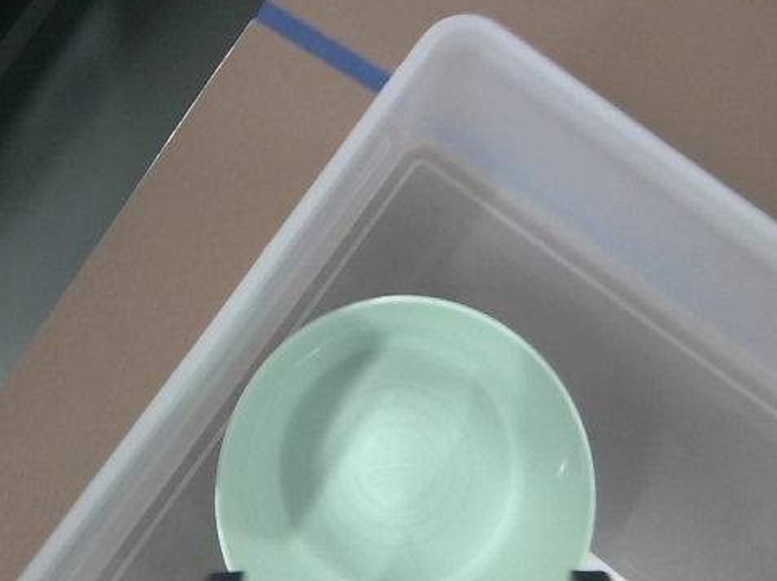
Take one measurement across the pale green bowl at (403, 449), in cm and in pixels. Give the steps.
Actual size ≈ 12.8 cm
Edge pixels: (223, 437), (587, 437)
Apparent size = 587 - 223 = 364 px
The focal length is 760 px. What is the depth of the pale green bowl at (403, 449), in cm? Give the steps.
Distance = focal length × actual size / apparent size = 760 × 12.8 / 364 = 26.7 cm
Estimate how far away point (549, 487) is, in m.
0.28
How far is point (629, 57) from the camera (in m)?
0.34
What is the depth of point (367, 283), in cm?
30.9
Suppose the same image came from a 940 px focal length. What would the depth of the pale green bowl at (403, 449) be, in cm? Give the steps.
Distance = focal length × actual size / apparent size = 940 × 12.8 / 364 = 33.1 cm
